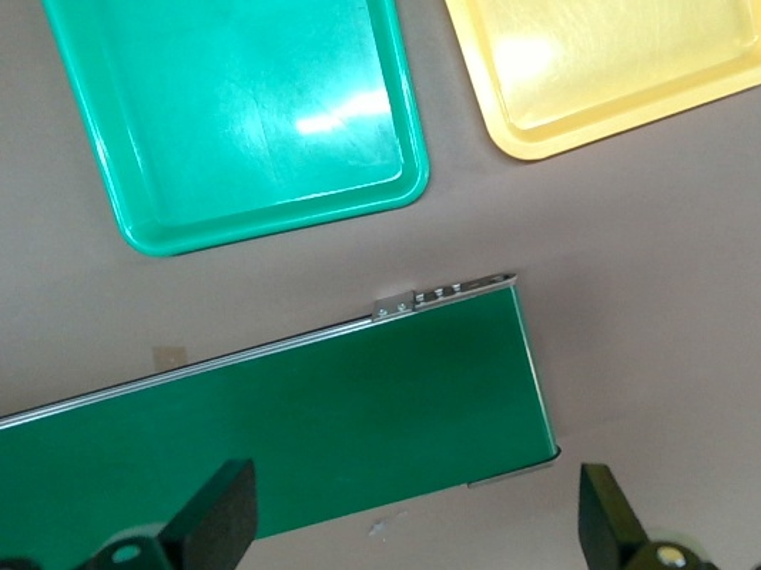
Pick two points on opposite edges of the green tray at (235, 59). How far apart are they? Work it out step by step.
Physical size ≈ 25.2 cm
Edges: (76, 97), (398, 30)
Size in the image = sqrt((398 - 76)^2 + (97 - 30)^2) = 329 px
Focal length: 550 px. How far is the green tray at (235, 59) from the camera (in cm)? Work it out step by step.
Distance from the camera = focal length * physical size / size in the image = 550 * 25.2 / 329 = 42.1 cm
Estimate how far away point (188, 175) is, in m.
0.455
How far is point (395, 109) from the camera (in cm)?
44.6
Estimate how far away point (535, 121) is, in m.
0.459
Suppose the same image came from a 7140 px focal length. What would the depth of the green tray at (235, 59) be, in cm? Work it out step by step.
Distance from the camera = focal length * physical size / size in the image = 7140 * 25.2 / 329 = 546.9 cm
